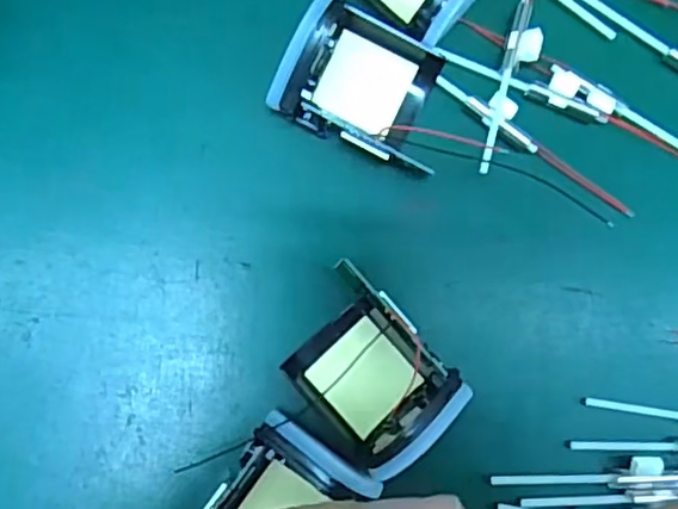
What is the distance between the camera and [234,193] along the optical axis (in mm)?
212

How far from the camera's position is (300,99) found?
0.660 feet

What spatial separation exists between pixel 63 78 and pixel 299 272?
9.1 cm

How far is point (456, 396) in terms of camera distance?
0.651 ft

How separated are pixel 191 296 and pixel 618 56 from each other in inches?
5.98

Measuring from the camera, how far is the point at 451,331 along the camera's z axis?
0.214 meters

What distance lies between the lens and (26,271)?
8.00 inches

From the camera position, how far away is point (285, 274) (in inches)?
8.28

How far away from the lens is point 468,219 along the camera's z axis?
0.217 meters

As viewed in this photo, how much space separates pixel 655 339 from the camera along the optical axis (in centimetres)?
21.9

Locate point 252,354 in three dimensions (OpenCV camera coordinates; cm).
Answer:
(-2.5, 2.9, 20.6)

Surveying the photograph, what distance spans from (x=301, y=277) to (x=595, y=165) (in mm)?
97

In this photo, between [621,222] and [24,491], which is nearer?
[24,491]

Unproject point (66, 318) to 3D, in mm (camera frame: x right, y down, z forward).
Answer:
(-77, 18, 203)

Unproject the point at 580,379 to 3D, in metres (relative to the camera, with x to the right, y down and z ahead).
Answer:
(0.073, 0.038, 0.215)

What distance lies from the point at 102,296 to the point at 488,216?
116mm

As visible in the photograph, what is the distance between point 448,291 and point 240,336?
6.3 centimetres

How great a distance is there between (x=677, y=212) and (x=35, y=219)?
0.194 m

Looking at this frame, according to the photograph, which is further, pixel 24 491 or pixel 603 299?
pixel 603 299

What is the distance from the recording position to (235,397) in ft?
0.666
